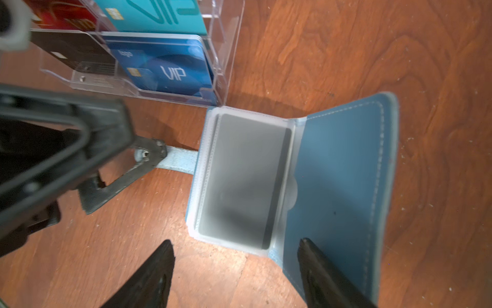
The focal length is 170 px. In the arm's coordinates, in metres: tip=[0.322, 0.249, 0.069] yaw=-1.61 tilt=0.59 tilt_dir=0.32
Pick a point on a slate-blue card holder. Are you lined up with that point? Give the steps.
Slate-blue card holder: at (341, 173)
Spot straight below the gripper: (243, 228)
Error right in the image ~ 0.054 m
Error up in the image ~ 0.039 m
Image right, in the arm's axes = (cos(yaw), sin(yaw)) = (cos(-1.61), sin(-1.61)) = (-0.039, -0.999)
Image up, in the arm's axes = (-sin(yaw), cos(yaw)) = (0.999, -0.039)
Move = error right * image right + error up * image up = 0.054 * (-0.039, -0.999) + 0.039 * (0.999, -0.039) = (0.037, -0.055) m
New position = tip + move = (0.322, 0.249) + (0.037, -0.055) = (0.359, 0.194) m
Distance to move = sqrt(0.037**2 + (-0.055)**2) = 0.066 m
Lined up (within 0.02 m)? 0.066 >= 0.02, so no
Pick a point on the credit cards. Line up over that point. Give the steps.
Credit cards: at (162, 66)
Spot straight below the gripper: (243, 228)
Error right in the image ~ -0.067 m
Error up in the image ~ 0.119 m
Image right, in the arm's axes = (cos(yaw), sin(yaw)) = (cos(-1.61), sin(-1.61)) = (-0.039, -0.999)
Image up, in the arm's axes = (-sin(yaw), cos(yaw)) = (0.999, -0.039)
Move = error right * image right + error up * image up = -0.067 * (-0.039, -0.999) + 0.119 * (0.999, -0.039) = (0.121, 0.062) m
New position = tip + move = (0.322, 0.249) + (0.121, 0.062) = (0.443, 0.311) m
Distance to move = sqrt(0.121**2 + 0.062**2) = 0.136 m
Lined up before the move (within 0.02 m)? 0.136 >= 0.02, so no
